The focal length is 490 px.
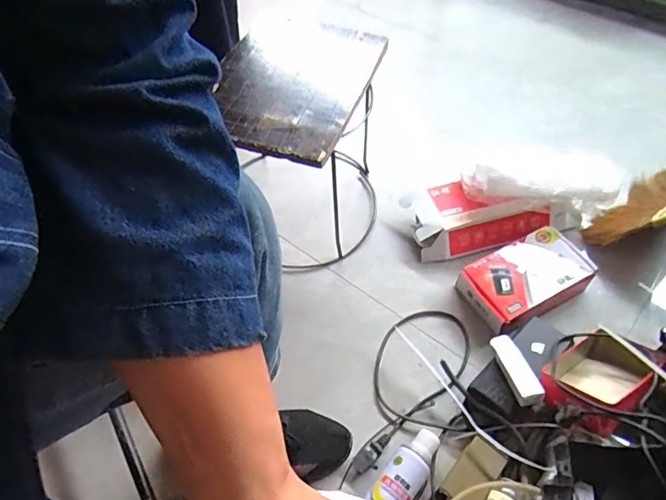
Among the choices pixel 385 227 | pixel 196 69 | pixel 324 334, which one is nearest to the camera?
pixel 196 69

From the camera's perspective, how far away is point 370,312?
842mm

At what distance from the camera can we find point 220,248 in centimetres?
24.3

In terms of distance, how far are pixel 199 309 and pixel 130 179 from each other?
0.228 feet

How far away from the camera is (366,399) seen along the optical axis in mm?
745

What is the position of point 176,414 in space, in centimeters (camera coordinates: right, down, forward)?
(-7.5, 7.8, 23.4)

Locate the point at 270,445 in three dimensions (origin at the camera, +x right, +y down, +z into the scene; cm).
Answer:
(-3.0, 9.5, 23.7)

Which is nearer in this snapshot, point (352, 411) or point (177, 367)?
point (177, 367)

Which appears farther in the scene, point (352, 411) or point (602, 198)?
point (602, 198)

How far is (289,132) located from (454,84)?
84.7 centimetres

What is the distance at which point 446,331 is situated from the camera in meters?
0.82

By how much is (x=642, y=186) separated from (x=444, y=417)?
0.65 meters

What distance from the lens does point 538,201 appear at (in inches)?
35.05

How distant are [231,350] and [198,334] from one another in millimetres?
17

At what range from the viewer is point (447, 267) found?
2.921ft

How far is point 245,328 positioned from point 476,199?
28.32 inches

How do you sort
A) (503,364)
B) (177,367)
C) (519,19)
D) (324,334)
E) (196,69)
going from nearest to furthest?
(177,367)
(196,69)
(503,364)
(324,334)
(519,19)

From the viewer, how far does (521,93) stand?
4.365 ft

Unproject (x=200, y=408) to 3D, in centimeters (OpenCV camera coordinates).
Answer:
(-6.1, 7.4, 22.8)

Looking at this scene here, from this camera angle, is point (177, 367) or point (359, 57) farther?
point (359, 57)

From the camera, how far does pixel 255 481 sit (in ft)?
0.74

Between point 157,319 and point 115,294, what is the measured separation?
21 millimetres

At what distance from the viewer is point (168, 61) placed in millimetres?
239
